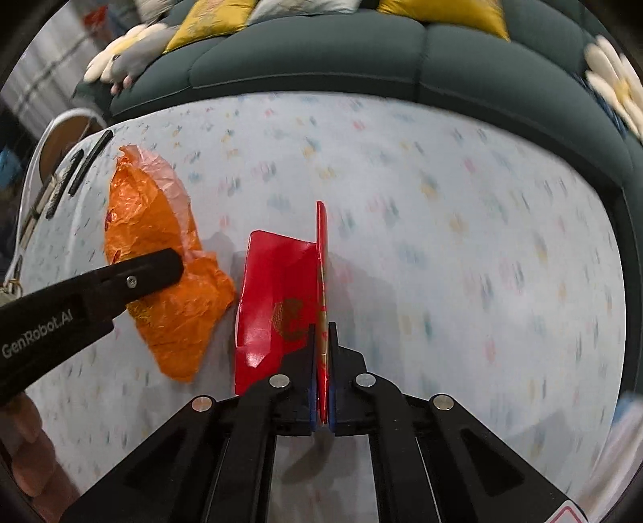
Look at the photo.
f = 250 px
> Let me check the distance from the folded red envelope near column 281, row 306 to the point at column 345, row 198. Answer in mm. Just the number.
87
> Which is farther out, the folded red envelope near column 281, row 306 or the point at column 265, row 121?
point at column 265, row 121
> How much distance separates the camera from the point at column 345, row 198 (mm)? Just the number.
163
